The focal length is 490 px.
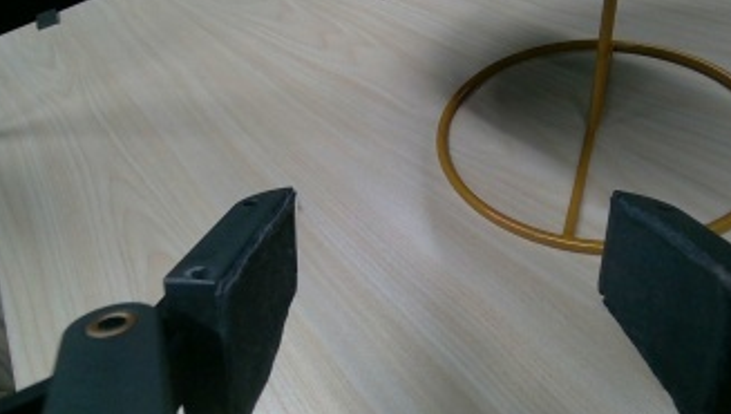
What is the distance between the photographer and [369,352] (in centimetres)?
18.7

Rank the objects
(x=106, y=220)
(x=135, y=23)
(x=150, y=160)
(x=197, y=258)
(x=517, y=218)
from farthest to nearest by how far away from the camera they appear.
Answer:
(x=135, y=23) → (x=150, y=160) → (x=106, y=220) → (x=517, y=218) → (x=197, y=258)

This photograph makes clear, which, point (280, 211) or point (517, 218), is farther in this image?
point (517, 218)

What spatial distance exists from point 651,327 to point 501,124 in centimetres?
18.5

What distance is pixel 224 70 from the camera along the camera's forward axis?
0.37 m

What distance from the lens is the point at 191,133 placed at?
1.048ft

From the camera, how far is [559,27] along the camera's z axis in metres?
0.30

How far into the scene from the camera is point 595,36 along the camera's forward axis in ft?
0.93

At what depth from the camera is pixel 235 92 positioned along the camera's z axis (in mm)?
342

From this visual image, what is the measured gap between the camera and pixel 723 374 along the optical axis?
0.07 metres

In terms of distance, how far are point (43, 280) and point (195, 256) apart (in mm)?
232

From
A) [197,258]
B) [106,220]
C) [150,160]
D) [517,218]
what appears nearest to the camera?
[197,258]

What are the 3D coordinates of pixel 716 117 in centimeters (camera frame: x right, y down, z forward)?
(16.8, -4.3, 21.8)

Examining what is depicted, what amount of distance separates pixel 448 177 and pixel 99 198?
20.6 cm

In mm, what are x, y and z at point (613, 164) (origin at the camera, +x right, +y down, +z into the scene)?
(114, -19, 215)

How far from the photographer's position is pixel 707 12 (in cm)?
27.6

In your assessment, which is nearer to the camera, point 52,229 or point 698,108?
point 698,108

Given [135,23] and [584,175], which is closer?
[584,175]

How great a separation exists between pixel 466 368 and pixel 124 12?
50.7cm

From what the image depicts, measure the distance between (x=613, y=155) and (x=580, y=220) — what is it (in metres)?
0.04

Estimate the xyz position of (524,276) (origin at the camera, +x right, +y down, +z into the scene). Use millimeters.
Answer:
(63, 27, 190)

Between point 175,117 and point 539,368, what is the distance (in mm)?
281

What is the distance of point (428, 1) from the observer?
0.37 m
